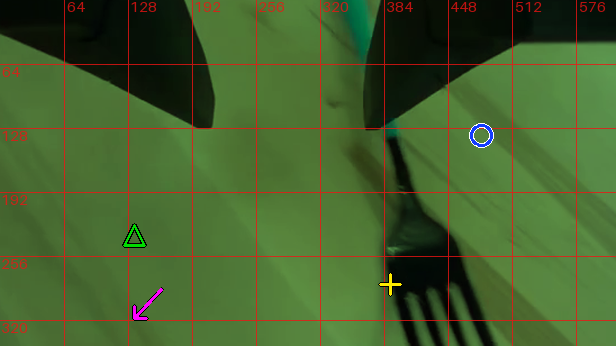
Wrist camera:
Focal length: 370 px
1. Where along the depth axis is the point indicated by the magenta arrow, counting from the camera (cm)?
13.1
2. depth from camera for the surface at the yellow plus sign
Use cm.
12.3
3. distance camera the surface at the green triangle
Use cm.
13.7
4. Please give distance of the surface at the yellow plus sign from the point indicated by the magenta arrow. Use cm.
9.2
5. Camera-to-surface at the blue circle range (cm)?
12.8
